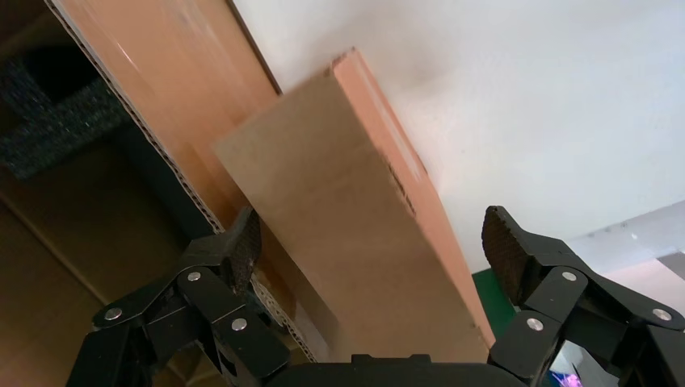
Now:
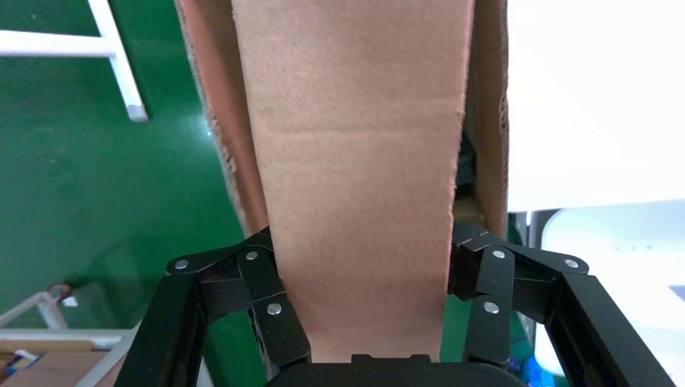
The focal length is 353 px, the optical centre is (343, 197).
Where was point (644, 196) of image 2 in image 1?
[569, 227]
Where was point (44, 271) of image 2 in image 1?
out of view
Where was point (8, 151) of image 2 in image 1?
out of view
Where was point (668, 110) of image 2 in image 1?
[559, 130]
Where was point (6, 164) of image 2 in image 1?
out of view
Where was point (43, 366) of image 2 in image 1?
out of view
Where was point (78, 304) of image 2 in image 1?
out of view
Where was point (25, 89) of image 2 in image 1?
out of view
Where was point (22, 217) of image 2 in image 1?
out of view
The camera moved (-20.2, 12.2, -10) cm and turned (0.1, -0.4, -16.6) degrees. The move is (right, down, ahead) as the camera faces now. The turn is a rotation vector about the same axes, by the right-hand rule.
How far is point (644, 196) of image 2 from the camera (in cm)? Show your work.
Match in image 1: (569, 227)
Lens distortion: small
With the camera's turn undone = (569, 227) rotated by (-0.1, 0.4, 16.6) degrees = (554, 292)
Disparity in y = 292 - 196 = 96 px
Pixels from centre = 292 - 197 = 95 px
Depth = (focal length · move down - pixels from centre · move ahead) / disparity = (353 · 12.2 - 95 · (-10)) / 96 = (4306.6 - (-950)) / 96 = 5256.6 / 96 = 54.8 cm
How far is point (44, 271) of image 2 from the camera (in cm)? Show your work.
Match in image 1: out of view, so can't triangulate
Depth ≈ 182.0 cm
